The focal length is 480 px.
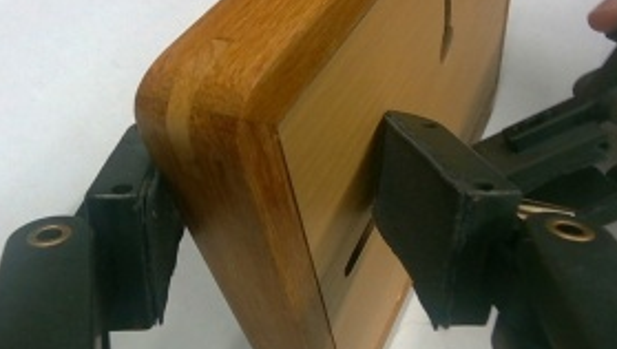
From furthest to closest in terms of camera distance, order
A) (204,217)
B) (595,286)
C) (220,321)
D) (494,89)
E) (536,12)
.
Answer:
(536,12), (494,89), (220,321), (204,217), (595,286)

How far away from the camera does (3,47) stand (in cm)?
18.6

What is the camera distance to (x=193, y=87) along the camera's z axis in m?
0.07

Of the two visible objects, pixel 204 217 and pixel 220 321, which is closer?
pixel 204 217

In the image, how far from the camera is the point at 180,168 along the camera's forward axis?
79 millimetres

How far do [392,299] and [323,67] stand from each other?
0.10 m

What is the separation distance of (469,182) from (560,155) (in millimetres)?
94

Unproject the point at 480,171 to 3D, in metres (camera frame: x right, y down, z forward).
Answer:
(0.028, -0.001, 0.083)

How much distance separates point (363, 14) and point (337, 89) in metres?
0.01

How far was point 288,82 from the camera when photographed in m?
0.07

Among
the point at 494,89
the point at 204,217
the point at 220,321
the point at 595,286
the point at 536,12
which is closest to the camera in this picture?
the point at 595,286

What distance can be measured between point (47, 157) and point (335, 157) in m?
0.13

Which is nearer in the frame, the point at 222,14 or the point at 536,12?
the point at 222,14

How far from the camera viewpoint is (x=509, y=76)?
0.856 ft

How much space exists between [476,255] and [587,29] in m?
0.28

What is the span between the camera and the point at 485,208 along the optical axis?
78 mm

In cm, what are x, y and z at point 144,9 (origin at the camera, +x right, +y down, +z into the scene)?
(-7.7, -7.7, 21.7)

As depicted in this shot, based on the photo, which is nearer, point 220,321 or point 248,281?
point 248,281

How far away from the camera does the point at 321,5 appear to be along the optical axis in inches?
3.05

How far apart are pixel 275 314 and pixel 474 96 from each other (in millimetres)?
137

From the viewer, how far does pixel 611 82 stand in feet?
0.52

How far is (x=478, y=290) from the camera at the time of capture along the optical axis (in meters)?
0.08

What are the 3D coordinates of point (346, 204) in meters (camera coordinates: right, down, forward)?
(0.007, 0.006, 0.094)
